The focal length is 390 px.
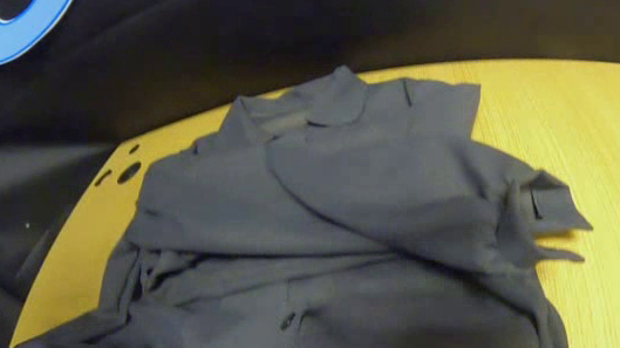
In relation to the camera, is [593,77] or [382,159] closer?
[382,159]

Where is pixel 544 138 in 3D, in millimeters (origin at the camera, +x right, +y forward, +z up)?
(235, 337, 57)

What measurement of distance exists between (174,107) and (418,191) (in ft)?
1.710

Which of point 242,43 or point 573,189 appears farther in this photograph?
point 242,43

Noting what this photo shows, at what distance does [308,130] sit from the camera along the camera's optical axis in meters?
0.482

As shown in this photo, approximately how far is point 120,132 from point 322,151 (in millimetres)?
527

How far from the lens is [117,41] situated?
0.477m

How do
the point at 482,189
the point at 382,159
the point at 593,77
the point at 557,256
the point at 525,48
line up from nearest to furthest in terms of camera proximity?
the point at 557,256
the point at 482,189
the point at 382,159
the point at 593,77
the point at 525,48

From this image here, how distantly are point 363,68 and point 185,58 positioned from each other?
0.266 metres

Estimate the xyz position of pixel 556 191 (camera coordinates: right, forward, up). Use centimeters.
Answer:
(19.1, 25.3, -0.4)

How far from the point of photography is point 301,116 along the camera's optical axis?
0.510m

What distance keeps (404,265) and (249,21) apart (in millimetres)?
410

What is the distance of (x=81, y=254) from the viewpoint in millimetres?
507

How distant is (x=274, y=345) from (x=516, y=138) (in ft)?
1.056

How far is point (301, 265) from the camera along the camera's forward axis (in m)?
0.293

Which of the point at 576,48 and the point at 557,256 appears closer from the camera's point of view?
the point at 557,256

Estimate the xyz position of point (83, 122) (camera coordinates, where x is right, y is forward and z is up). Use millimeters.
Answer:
(-463, 672, 157)

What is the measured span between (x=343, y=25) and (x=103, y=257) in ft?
1.561

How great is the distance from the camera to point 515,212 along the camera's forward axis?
0.756ft

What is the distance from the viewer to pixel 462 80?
475 millimetres

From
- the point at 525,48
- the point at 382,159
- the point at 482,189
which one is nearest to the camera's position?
the point at 482,189

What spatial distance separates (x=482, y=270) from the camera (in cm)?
21.6

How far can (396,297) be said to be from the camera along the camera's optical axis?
242 millimetres
